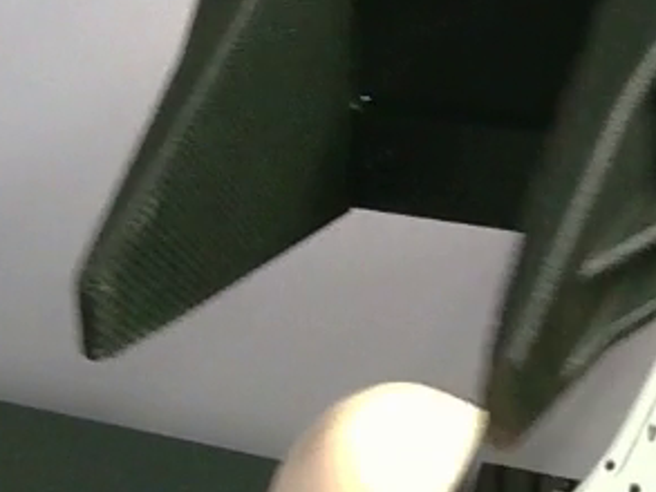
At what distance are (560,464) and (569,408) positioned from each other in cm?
5.3

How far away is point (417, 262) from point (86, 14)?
303 mm

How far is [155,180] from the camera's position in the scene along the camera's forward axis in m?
0.132

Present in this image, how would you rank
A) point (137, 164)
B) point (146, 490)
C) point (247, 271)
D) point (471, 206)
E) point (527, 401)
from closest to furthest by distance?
point (527, 401) → point (137, 164) → point (247, 271) → point (471, 206) → point (146, 490)

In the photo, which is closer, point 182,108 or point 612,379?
point 182,108

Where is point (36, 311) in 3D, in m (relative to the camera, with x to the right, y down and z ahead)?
(-0.223, 0.051, 0.815)

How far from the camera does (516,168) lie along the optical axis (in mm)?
170

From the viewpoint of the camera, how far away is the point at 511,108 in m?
0.168

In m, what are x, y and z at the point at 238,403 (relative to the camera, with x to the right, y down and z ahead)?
(-0.068, 0.126, 0.810)

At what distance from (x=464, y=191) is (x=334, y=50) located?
34 millimetres

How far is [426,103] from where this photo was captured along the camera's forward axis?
0.576 ft

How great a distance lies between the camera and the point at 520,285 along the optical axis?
0.355 ft

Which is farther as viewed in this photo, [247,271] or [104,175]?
[104,175]

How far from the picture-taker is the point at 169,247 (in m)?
0.136

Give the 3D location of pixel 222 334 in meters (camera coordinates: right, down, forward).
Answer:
(-0.079, 0.069, 0.795)

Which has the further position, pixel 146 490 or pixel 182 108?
pixel 146 490

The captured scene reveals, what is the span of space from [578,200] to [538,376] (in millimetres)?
21

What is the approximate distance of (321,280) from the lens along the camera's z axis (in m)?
0.770

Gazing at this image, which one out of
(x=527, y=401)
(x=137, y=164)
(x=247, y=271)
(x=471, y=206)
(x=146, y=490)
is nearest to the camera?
(x=527, y=401)

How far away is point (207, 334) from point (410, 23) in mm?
642

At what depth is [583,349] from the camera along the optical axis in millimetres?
121

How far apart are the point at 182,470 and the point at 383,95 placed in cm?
62.1

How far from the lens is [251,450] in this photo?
82.1cm
